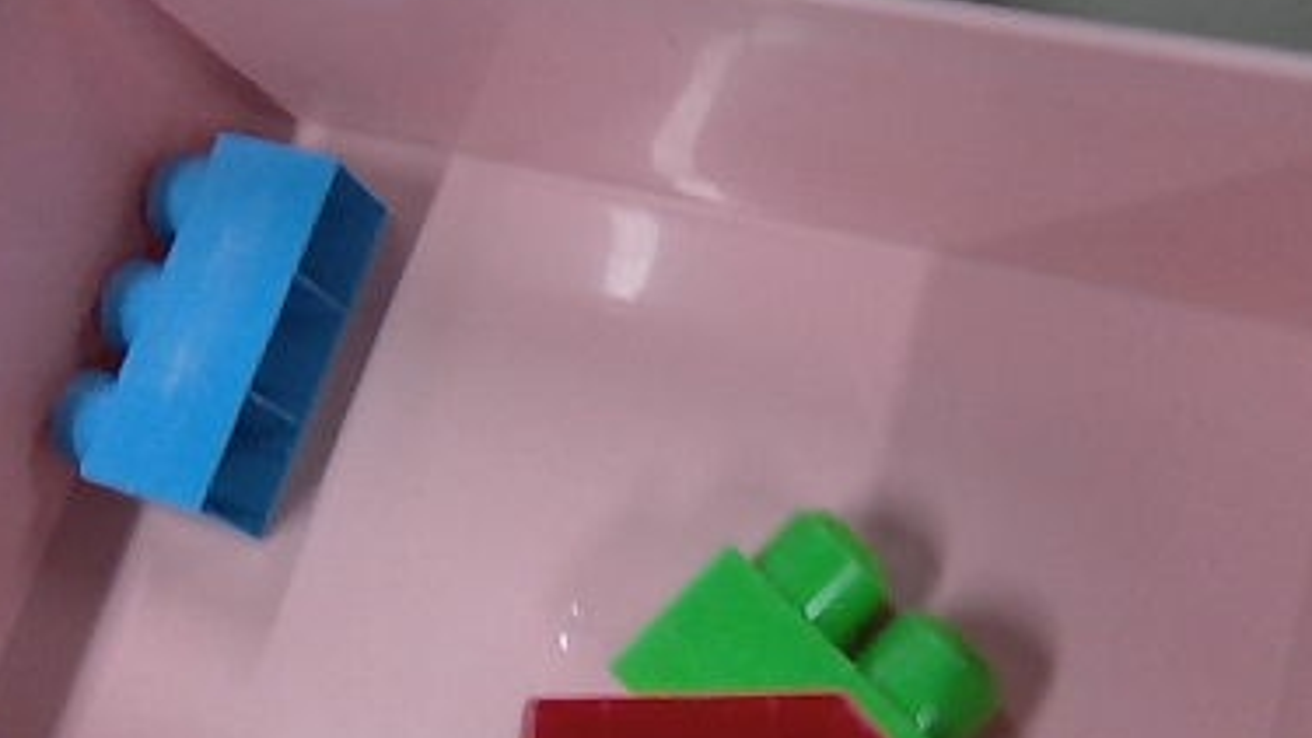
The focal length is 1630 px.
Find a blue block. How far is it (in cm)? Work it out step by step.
Pixel: (232, 330)
Endpoints: (152, 501), (288, 148)
Size in the image = √((288 - 152)² + (501 - 148)²) = 378 px
Physical size ≈ 9.5 cm
Distance from the camera = focal length × physical size / size in the image = 1630 × 9.5 / 378 = 41.0 cm
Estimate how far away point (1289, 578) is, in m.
0.344
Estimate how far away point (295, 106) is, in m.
0.448
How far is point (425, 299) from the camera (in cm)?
42.7
